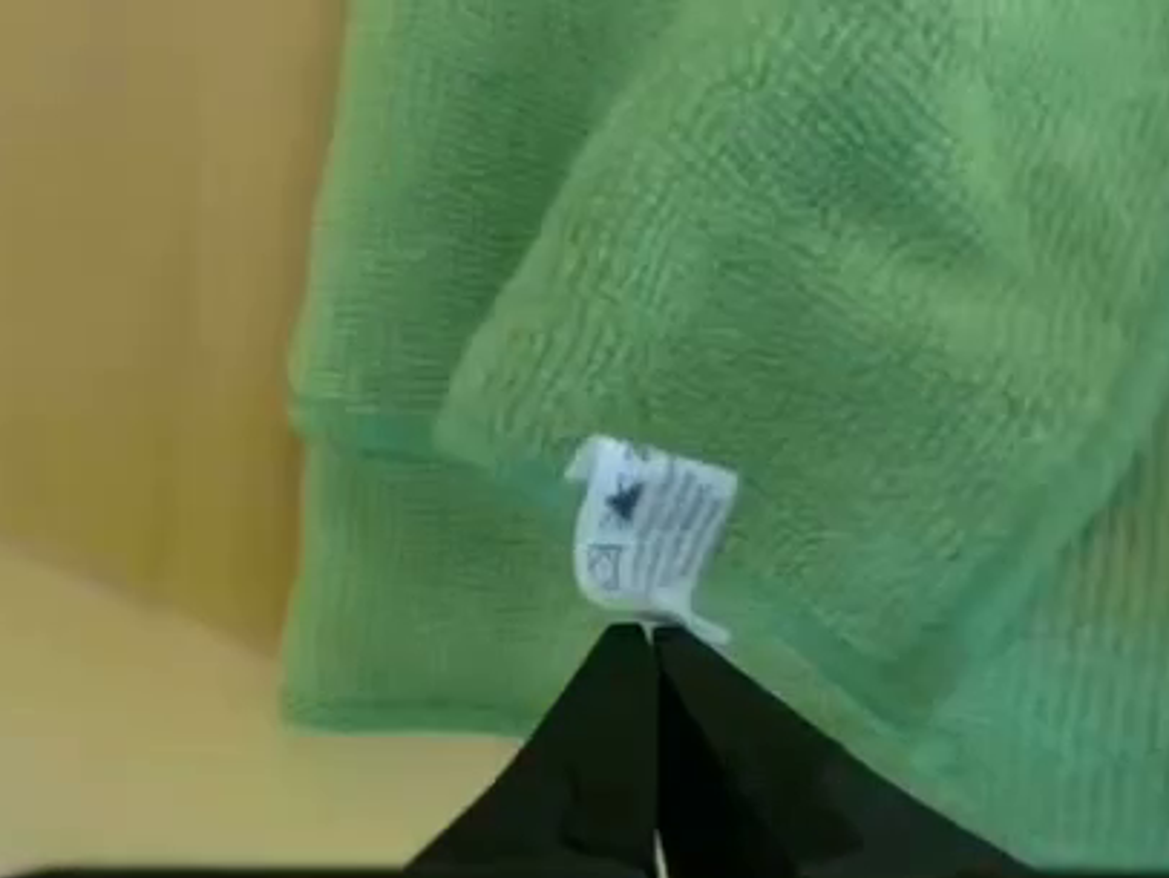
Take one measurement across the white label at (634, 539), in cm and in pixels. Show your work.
Real size ≈ 1.6 cm
Edges: (573, 536), (714, 544)
Size in pixels = √((714 − 573)² + (544 − 536)²) = 141 px
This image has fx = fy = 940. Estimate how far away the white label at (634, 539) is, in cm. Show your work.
Depth = focal length × real size ÷ size in pixels = 940 × 1.6 ÷ 141 = 10.7 cm
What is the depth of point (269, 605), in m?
0.147
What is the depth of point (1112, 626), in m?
0.116
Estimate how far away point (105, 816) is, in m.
0.150
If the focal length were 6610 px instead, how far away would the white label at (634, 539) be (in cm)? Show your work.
Depth = focal length × real size ÷ size in pixels = 6610 × 1.6 ÷ 141 = 75.0 cm
